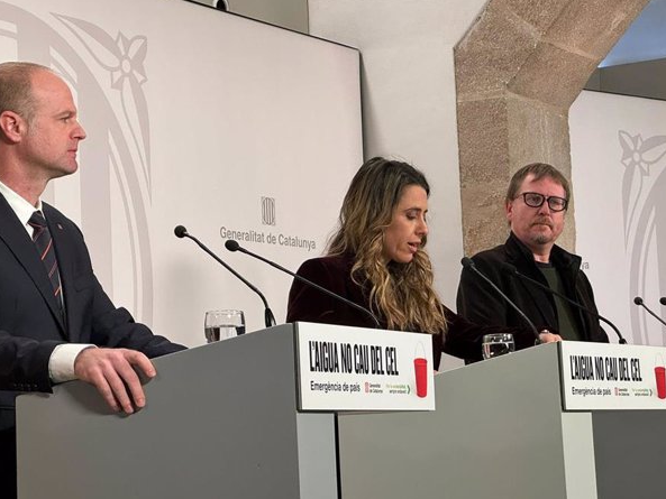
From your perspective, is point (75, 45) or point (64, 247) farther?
point (75, 45)

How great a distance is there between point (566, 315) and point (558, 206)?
42 cm

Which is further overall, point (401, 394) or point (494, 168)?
point (494, 168)

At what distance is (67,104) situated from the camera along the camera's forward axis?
308 centimetres

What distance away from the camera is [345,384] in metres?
2.30

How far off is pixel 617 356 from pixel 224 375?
1.28 m

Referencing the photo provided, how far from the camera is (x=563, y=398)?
3.06 m

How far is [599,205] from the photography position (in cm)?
740

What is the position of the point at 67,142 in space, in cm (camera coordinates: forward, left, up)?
(307, 60, 24)

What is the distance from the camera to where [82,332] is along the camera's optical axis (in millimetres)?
2883

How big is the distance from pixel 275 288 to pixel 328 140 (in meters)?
0.88

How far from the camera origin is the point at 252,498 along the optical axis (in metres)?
2.17

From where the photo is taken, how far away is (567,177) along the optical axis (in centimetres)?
691

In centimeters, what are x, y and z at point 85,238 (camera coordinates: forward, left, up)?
(492, 90, 4)

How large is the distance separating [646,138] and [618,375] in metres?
4.77

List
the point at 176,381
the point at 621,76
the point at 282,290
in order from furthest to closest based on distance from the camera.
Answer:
the point at 621,76, the point at 282,290, the point at 176,381

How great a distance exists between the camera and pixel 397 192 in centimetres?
415

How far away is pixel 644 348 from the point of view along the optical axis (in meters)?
3.27

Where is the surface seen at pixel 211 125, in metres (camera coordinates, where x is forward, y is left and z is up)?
(5.65, 0.51, 0.52)

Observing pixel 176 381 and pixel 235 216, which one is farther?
pixel 235 216

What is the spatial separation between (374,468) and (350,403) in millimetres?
971

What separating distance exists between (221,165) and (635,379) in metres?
2.81

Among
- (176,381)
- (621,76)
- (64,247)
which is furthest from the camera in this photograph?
(621,76)
